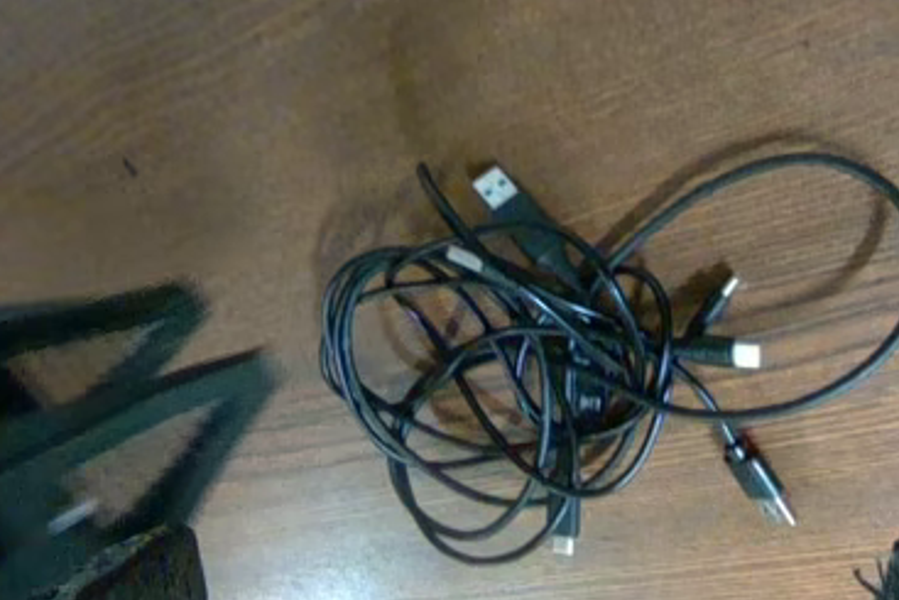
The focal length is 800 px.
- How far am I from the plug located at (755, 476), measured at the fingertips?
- 0.197 m
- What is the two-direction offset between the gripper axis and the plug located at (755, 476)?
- 0.071 m right and 0.105 m down
